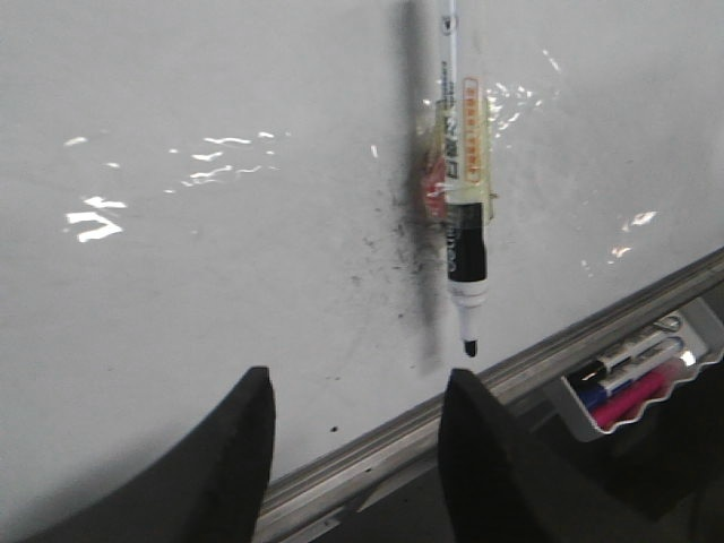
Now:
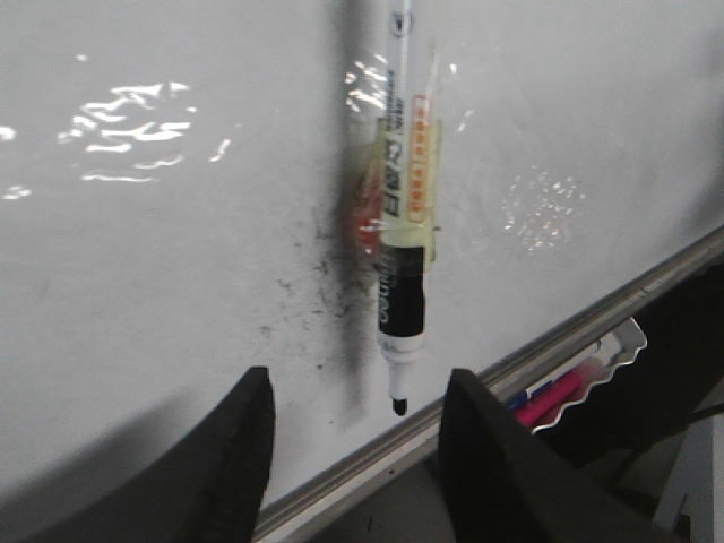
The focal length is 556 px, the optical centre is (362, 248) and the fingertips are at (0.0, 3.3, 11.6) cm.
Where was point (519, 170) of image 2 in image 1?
[569, 151]
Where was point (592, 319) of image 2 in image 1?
[658, 295]
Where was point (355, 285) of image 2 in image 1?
[426, 247]
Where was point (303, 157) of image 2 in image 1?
[379, 138]
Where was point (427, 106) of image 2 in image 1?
[474, 86]
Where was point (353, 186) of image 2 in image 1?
[420, 160]
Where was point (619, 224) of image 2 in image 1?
[677, 204]
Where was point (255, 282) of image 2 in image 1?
[346, 238]
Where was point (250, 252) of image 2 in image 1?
[341, 214]
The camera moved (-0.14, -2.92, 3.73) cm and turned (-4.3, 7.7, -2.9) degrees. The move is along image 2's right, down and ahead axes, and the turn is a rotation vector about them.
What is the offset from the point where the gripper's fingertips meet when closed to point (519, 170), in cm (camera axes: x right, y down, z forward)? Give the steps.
Same point in image 1: (569, 151)
Lens distortion: small
Corrected for the turn = (569, 151) rotated by (4.3, -7.7, 2.9) degrees = (495, 121)
Parallax in y = 121 − 170 = -49 px
Pixels from centre = 121 − 248 = -127 px
Depth = (focal length × move down − pixels from centre × move ahead) / parallax = (556 × (-2.92) − (-127) × 3.73) / (-49) = (-1623.52 − (-473.71)) / (-49) = -1149.81 / (-49) = 23.5 cm
Right of the camera = (x − centre x) × depth / focal length = (519 − 362) × 23.5 / 556 = 6.6 cm
Down from the camera = (y − centre y) × depth / focal length = (170 − 248) × 23.5 / 556 = -3.3 cm
From the fingertips = (right, down, depth) − fingertips = (6.6, -3.3, 23.5) − (0.0, 3.3, 11.6) = (6.6, -6.6, 11.9) cm
Between the fingers? no
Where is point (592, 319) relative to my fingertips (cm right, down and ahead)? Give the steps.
Same point in image 1: (658, 295)
Lens distortion: small
Corrected for the turn = (658, 295) rotated by (4.3, -7.7, 2.9) degrees = (565, 264)
Parallax in y = 264 − 319 = -55 px
Pixels from centre = 264 − 248 = 16 px
Depth = (focal length × move down − pixels from centre × move ahead) / parallax = (556 × (-2.92) − 16 × 3.73) / (-55) = (-1623.52 − 59.68) / (-55) = -1683.2 / (-55) = 30.6 cm
Right of the camera = (x − centre x) × depth / focal length = (592 − 362) × 30.6 / 556 = 12.7 cm
Down from the camera = (y − centre y) × depth / focal length = (319 − 248) × 30.6 / 556 = 3.9 cm
From the fingertips = (right, down, depth) − fingertips = (12.7, 3.9, 30.6) − (0.0, 3.3, 11.6) = (12.7, 0.6, 19.0) cm
Between the fingers? no
